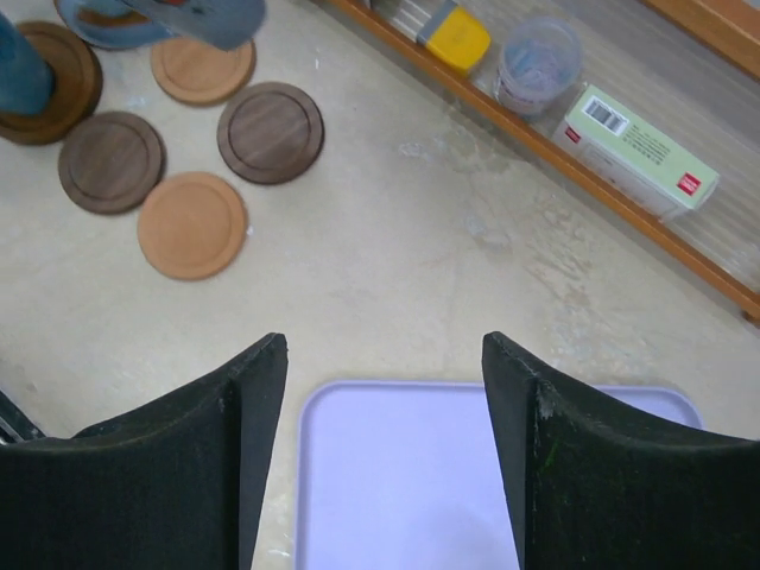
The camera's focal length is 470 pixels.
In the frame, which way do you look from the tray located at 401,489 to find the dark coaster located at 270,133: down or up? -> up
If the gripper stays put, must the tray located at 401,489 move to the right to align with it? (Y/N) -> N
Is the tray located at 401,489 on the right-hand or left-hand side of the light brown coaster located at 194,216 in this picture? -> right
What horizontal direction, left or right, takes the tray located at 401,489 to the dark coaster located at 270,133 in this picture? -> left
